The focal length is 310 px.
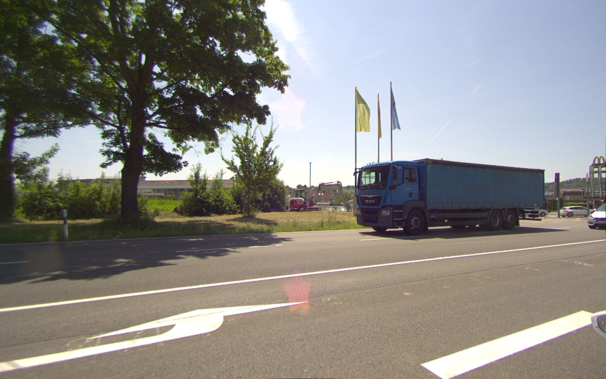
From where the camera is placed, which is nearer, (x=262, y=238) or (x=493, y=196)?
(x=262, y=238)

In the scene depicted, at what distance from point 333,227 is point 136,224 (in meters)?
9.09

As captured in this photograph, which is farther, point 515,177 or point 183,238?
point 515,177

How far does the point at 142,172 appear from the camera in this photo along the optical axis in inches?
567

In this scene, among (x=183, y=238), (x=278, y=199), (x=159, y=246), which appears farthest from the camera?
(x=278, y=199)

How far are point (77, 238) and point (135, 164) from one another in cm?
504

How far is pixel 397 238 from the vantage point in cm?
1095

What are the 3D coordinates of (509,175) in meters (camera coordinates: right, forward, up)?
(10.65, 16.20, 0.84)

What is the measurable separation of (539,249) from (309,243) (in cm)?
625

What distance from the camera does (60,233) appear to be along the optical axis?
35.0 feet

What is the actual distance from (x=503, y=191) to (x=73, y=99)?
66.5 feet

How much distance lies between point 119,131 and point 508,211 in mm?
19762

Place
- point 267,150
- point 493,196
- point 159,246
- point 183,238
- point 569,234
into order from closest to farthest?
point 159,246 → point 183,238 → point 569,234 → point 493,196 → point 267,150

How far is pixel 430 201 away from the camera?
13.5m

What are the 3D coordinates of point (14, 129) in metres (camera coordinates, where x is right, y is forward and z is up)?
(-15.51, 16.59, 3.20)

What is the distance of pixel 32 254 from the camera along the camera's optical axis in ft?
24.5

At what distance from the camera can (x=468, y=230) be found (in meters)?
13.7

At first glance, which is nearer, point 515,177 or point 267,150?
point 515,177

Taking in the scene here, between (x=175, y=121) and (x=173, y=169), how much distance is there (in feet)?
9.99

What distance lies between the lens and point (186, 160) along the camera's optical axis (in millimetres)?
16052

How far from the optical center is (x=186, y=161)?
16077 millimetres

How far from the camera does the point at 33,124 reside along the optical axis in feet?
55.8

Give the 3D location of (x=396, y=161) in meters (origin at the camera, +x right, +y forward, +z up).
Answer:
(3.80, 12.99, 1.21)
